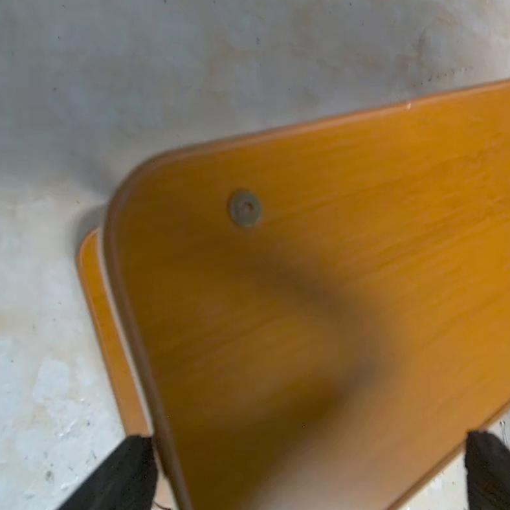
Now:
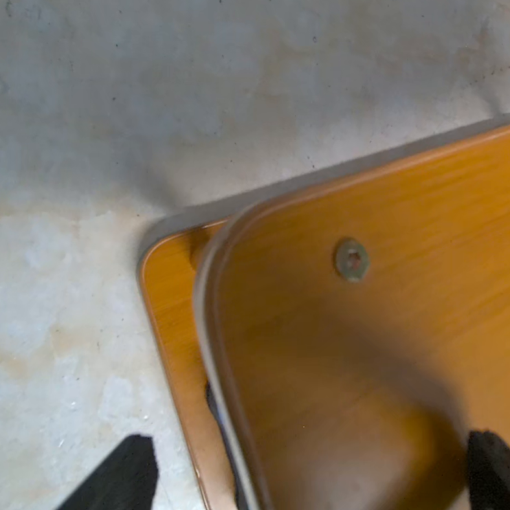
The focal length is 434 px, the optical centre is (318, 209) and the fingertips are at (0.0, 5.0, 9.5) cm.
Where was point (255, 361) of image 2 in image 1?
[152, 289]
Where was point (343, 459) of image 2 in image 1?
[238, 378]
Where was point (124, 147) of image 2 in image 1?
[64, 135]
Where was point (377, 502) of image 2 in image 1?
[272, 415]
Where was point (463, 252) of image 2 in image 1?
[350, 210]
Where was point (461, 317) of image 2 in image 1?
[351, 266]
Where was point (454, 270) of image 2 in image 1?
[344, 224]
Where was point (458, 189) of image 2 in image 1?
[350, 155]
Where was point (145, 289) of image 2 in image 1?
[83, 274]
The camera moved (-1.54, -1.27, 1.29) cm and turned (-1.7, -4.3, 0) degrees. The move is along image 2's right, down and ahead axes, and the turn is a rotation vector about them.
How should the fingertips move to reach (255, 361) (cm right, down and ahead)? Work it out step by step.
Same point in image 1: (152, 289)
Lens distortion: small
Corrected for the turn = (152, 289) rotated by (1.7, 4.3, 0) degrees = (189, 274)
Disparity in y = 274 - 361 = -87 px
Pixels from centre = 274 - 209 = 65 px
Depth = (focal length * move down - pixels from centre * move ahead) / disparity = (434 * (-1.27) - 65 * 1.29) / (-87) = (-551.18 - 83.85) / (-87) = -635.03 / (-87) = 7.3 cm
Right of the camera: about -1.1 cm
Down from the camera: about 2.4 cm
From the fingertips = (right, down, depth) - fingertips = (-1.1, 2.4, 7.3) - (0.0, 5.0, 9.5) = (-1.1, -2.6, -2.2) cm
Would the fingertips close on that exact spot? no
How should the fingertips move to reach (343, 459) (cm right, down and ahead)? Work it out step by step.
Same point in image 1: (238, 378)
Lens distortion: small
Corrected for the turn = (238, 378) rotated by (1.7, 4.3, 0) degrees = (272, 362)
Disparity in y = 362 - 459 = -97 px
Pixels from centre = 362 - 209 = 153 px
Depth = (focal length * move down - pixels from centre * move ahead) / disparity = (434 * (-1.27) - 153 * 1.29) / (-97) = (-551.18 - 197.37) / (-97) = -748.55 / (-97) = 7.7 cm
Right of the camera: about 0.5 cm
Down from the camera: about 4.2 cm
From the fingertips = (right, down, depth) - fingertips = (0.5, 4.2, 7.7) - (0.0, 5.0, 9.5) = (0.5, -0.8, -1.8) cm
Would the fingertips close on that exact spot? maybe
